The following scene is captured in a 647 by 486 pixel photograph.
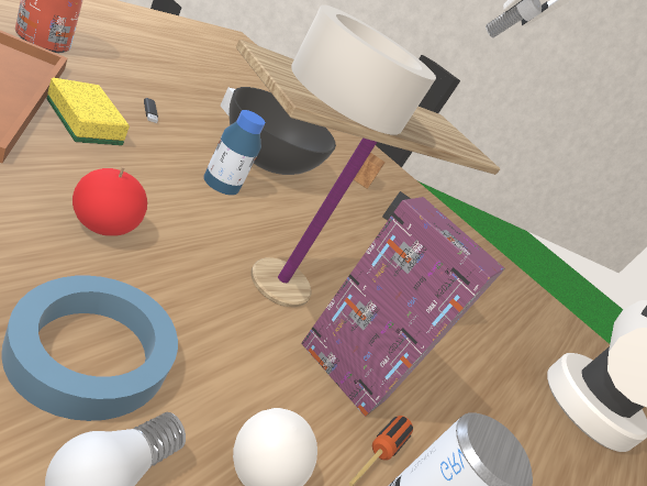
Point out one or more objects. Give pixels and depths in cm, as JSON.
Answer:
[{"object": "ball", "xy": [275, 453], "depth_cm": 31.8}, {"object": "screwdriver", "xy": [388, 442], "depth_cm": 41.4}, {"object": "bowl", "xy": [286, 129], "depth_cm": 80.1}]

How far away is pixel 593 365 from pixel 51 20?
814 mm

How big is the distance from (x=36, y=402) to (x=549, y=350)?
2.183ft

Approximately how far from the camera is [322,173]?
0.823 m

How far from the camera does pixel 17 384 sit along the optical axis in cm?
31.9

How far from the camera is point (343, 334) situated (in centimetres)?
45.3

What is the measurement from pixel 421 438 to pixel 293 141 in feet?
1.619

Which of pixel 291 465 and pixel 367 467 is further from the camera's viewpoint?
pixel 367 467

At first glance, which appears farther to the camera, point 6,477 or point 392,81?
point 392,81

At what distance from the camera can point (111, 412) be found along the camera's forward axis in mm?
333

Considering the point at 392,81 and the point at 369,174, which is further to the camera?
the point at 369,174

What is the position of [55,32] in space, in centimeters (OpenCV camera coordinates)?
(-34.4, -27.0, 66.5)

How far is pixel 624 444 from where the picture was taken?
0.603 meters

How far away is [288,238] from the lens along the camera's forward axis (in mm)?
620

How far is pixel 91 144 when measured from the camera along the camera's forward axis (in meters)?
0.567

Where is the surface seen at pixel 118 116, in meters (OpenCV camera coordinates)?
(-0.233, -0.144, 0.584)

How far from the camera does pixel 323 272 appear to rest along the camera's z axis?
601 millimetres

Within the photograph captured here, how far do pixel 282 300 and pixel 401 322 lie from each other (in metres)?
0.141
